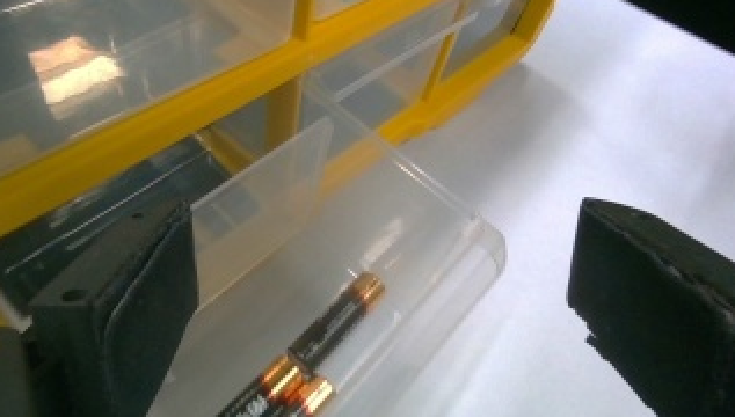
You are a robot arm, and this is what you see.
real distance the point at (61, 70) to the point at (274, 142) = 10.9 cm
farther of the point at (274, 142) and the point at (564, 63) = The point at (564, 63)
the point at (84, 12) camera distance = 11.7 cm
the point at (580, 61) depth estimate = 42.6 cm
